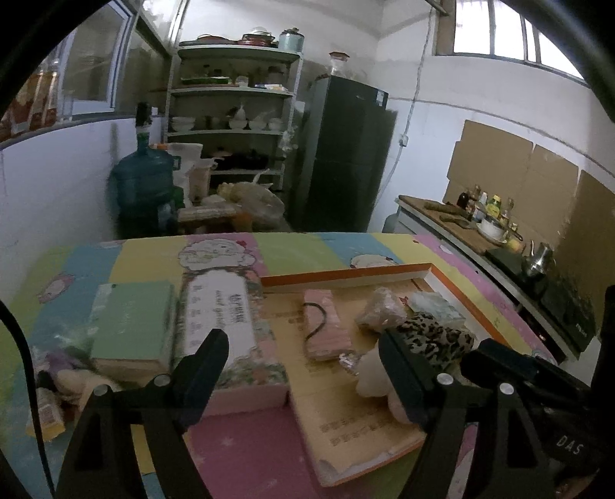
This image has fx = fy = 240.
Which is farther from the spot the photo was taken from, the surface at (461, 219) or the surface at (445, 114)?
surface at (445, 114)
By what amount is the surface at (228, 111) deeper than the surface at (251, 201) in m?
0.55
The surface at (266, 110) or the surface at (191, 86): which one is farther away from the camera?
surface at (266, 110)
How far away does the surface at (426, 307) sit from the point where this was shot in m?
0.28
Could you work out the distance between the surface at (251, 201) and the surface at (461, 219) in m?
1.10
